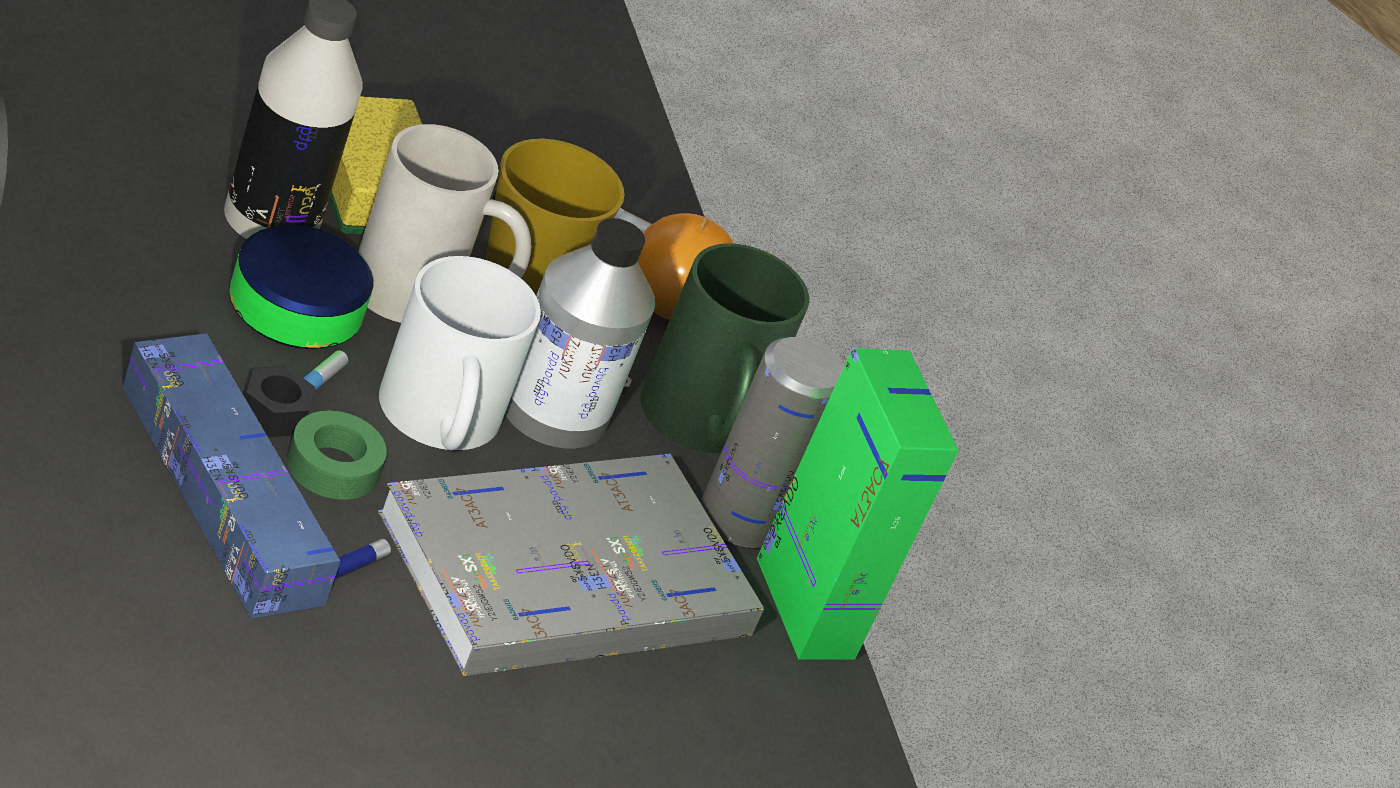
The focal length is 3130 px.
> How far off is the mug at (431,211) from the bottle at (297,125)?
A: 18 cm
B: 10 cm
B
> Please tell me the depth of the bottle at (297,125) as seen from the camera.
A: 336 cm
B: 584 cm
C: 1016 cm
D: 193 cm
D
> Distance, the can at (770,438) to the cup at (552,202)?
A: 48 cm
B: 28 cm
B
> Straight-line distance, point (492,314) to point (229,464)?
A: 22 cm
B: 43 cm
A
